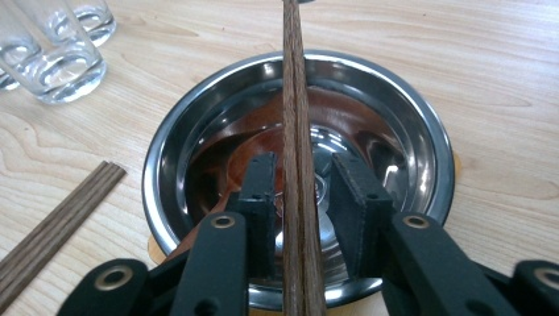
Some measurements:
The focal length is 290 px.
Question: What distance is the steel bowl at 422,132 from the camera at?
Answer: It's about 12.9 centimeters away.

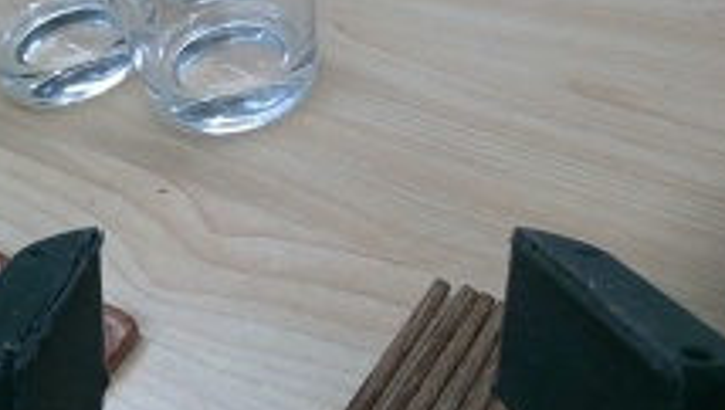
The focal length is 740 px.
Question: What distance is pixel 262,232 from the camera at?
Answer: It's about 22.3 centimeters away.

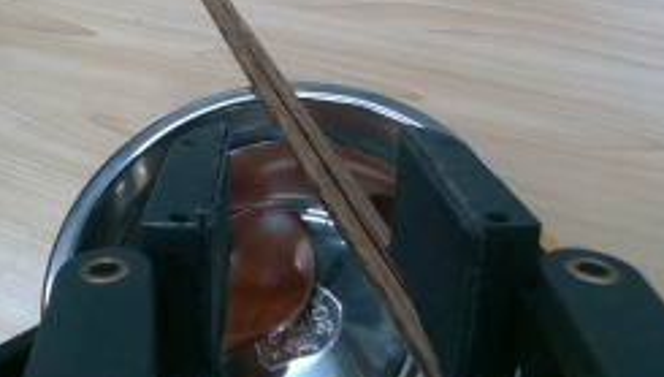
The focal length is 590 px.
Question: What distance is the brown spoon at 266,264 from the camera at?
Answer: It's about 19.8 centimeters away.

